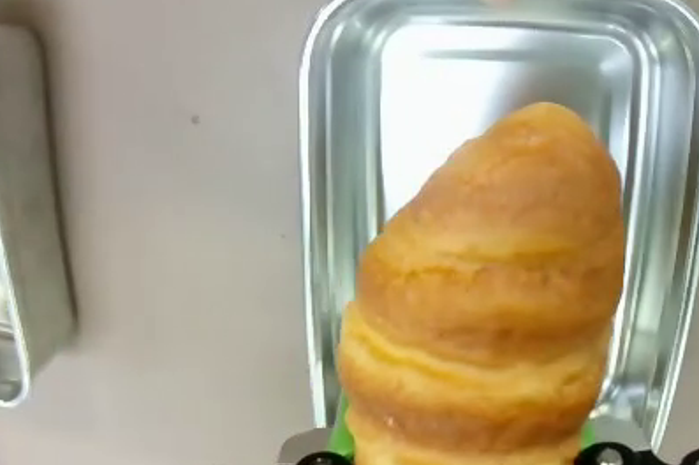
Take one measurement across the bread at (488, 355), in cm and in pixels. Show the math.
Actual size ≈ 4.5 cm
Opposite edges: (341, 326), (602, 378)
Size in pixels = √((602 − 341)² + (378 − 326)²) = 266 px
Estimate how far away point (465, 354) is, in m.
0.095
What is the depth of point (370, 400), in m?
0.101
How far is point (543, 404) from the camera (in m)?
0.096
